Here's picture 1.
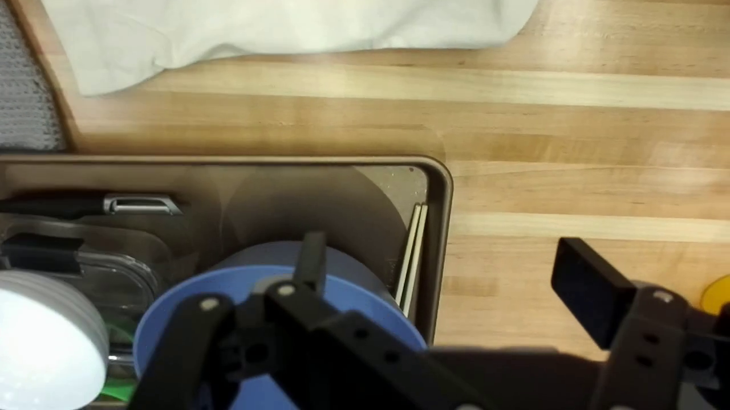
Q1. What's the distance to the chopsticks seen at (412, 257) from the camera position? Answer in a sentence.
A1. I'd estimate 41.8cm.

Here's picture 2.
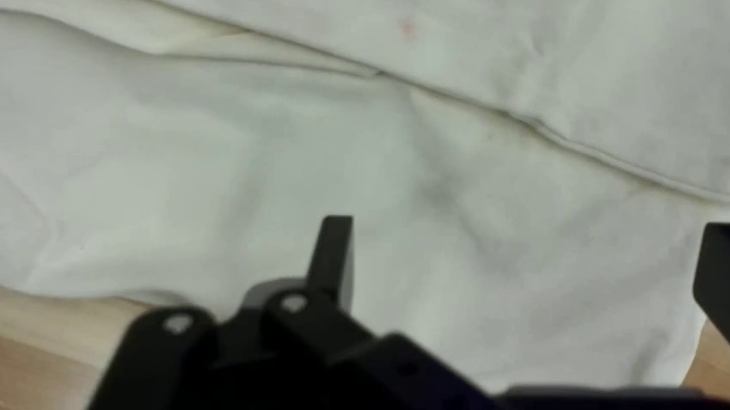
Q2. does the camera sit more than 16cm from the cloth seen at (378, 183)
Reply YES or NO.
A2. YES.

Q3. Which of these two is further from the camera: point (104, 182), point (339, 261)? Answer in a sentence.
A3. Point (104, 182) is further away.

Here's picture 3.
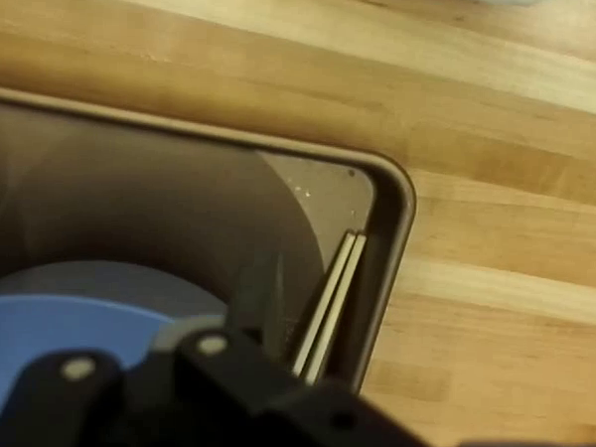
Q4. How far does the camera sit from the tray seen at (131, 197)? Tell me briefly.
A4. Maybe 39.3cm.

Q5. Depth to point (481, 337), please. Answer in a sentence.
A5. Point (481, 337) sits about 45.4cm away.

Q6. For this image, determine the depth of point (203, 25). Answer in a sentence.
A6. It's about 35.3cm away.

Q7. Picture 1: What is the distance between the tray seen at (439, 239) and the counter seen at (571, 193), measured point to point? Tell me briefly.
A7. Roughly 12.8cm in a straight line.

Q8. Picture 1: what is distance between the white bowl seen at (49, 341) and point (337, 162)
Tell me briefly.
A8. Straight line: 24.6cm.

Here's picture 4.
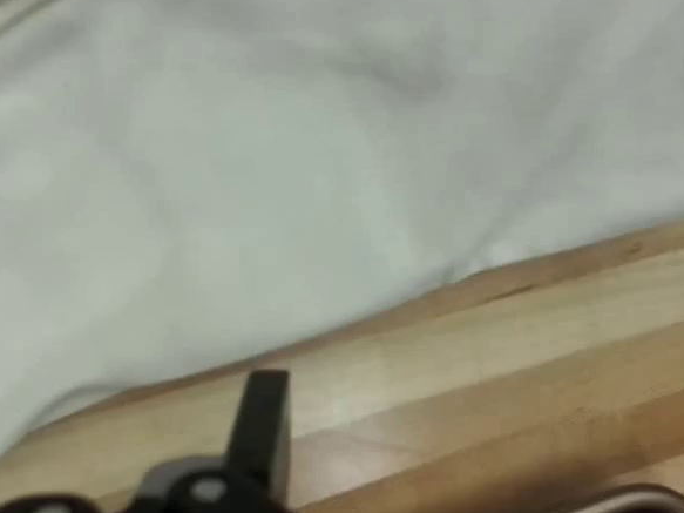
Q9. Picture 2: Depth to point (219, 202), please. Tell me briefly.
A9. 23.1cm or so.

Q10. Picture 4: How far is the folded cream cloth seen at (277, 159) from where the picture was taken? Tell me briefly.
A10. Roughly 23.7cm from the viewpoint.

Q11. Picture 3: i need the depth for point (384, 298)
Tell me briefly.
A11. Looks like 41.7cm.

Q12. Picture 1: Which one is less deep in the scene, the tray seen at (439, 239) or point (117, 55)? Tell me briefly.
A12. Closer: point (117, 55)

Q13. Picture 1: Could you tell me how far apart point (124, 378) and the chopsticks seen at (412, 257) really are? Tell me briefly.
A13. ~35.6cm

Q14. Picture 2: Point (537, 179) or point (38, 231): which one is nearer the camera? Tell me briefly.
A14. Point (38, 231).

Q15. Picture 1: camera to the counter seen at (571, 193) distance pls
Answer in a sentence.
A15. Its depth is about 38.7cm.

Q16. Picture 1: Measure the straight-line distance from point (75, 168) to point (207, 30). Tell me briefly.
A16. Best guess: 17.1cm.

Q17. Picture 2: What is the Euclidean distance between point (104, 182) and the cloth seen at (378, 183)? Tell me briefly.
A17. Roughly 9.6cm in a straight line.

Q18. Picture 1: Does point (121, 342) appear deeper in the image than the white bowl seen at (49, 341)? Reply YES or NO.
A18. YES.

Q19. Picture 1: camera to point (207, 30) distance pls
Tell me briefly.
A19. About 30.9cm.

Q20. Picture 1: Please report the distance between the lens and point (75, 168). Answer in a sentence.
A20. It's 35.8cm away.

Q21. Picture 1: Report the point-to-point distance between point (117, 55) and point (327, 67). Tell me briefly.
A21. Roughly 16.0cm.

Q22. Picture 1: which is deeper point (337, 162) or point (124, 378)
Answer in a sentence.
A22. That would be point (124, 378).

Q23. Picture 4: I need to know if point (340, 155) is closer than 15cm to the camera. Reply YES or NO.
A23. NO.

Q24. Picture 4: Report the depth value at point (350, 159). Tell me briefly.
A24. Estimated at 23.9cm.

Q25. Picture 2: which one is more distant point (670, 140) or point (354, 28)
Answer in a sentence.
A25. It would be point (670, 140).

